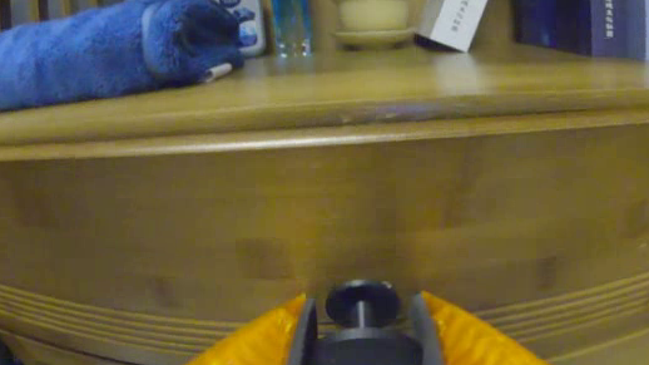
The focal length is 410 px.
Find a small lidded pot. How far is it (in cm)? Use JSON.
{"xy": [371, 9], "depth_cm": 34.9}
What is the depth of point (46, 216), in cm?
14.1
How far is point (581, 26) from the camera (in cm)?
28.0
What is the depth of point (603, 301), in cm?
16.0
